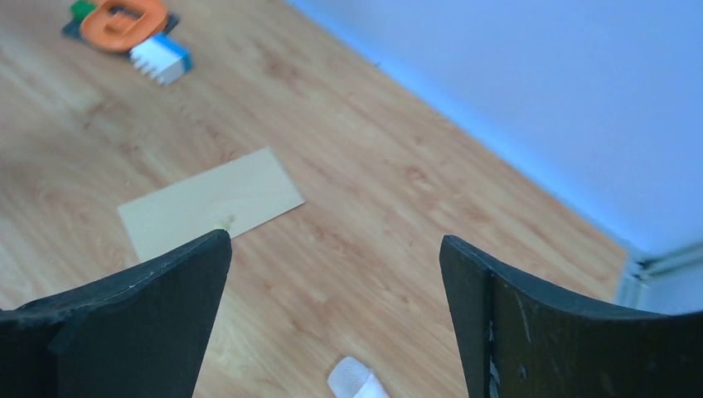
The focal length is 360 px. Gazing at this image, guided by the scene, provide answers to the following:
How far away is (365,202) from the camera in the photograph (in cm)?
54.0

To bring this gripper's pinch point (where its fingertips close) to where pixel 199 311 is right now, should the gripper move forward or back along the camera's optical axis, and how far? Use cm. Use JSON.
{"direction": "back", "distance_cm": 3.1}

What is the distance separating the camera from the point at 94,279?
412 millimetres

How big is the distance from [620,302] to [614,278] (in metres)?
0.039

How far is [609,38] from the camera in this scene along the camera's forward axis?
1.505 feet

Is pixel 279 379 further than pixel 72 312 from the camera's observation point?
Yes

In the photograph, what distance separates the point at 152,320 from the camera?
0.090m

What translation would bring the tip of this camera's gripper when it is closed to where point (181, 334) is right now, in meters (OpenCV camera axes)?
(-0.044, 0.023, -0.044)

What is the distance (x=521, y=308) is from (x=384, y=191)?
48.2cm

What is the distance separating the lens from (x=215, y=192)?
1.620 ft

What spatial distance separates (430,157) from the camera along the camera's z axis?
61.1 centimetres

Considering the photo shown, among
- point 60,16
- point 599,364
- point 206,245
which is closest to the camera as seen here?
point 599,364

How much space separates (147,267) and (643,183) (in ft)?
2.260

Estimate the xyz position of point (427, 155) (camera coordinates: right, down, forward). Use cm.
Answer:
(13.7, -7.2, 61.3)

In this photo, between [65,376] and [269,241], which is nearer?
[65,376]

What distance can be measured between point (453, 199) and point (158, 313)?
21.07 inches

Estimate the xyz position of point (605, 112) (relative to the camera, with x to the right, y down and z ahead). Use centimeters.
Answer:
(37.9, -12.5, 51.7)

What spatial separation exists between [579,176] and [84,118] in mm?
787

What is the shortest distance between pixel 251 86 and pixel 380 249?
1.145ft

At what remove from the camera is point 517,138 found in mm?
630

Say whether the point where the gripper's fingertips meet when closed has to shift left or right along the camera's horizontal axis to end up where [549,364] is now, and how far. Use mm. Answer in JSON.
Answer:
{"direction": "right", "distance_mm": 44}

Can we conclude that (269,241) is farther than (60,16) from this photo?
No

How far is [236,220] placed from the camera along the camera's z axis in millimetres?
482

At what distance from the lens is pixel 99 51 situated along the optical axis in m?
0.568

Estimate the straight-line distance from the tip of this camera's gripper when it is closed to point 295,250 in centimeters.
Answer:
34.2

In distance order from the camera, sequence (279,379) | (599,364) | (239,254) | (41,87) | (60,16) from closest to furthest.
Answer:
(599,364)
(279,379)
(239,254)
(41,87)
(60,16)

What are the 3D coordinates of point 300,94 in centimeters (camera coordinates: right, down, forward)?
(-8.2, -17.7, 61.5)
